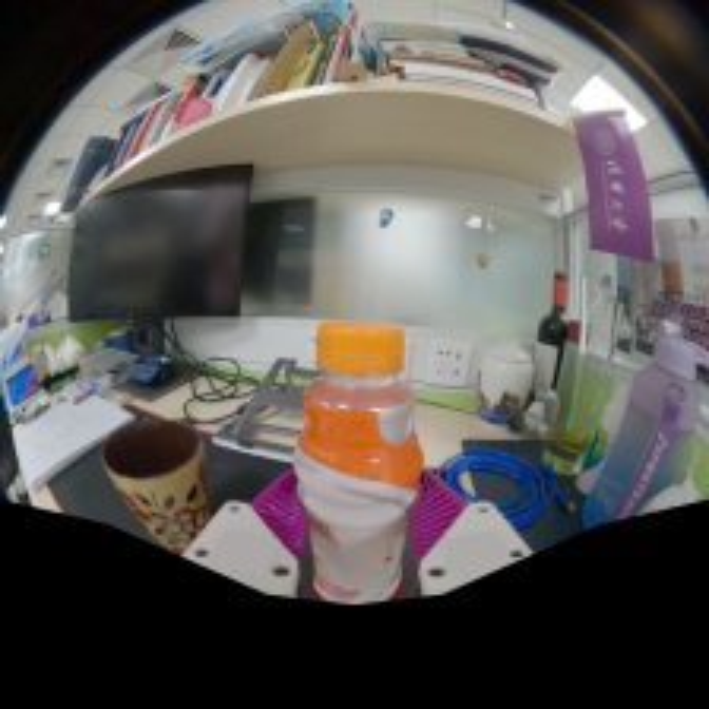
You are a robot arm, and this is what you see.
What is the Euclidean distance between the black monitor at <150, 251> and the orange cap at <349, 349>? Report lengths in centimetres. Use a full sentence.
The real-world distance between the black monitor at <150, 251> and the orange cap at <349, 349> is approximately 58 centimetres.

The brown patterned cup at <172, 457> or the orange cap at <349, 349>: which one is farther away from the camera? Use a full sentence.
In terms of distance to the camera, between the brown patterned cup at <172, 457> and the orange cap at <349, 349> the larger belongs to the brown patterned cup.

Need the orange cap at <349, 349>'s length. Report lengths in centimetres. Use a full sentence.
The longest side of the orange cap at <349, 349> is approximately 3 centimetres.

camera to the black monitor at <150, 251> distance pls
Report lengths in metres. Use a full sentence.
Relative to the camera, the black monitor at <150, 251> sits at a depth of 0.43 metres.

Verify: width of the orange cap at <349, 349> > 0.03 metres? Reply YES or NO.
NO

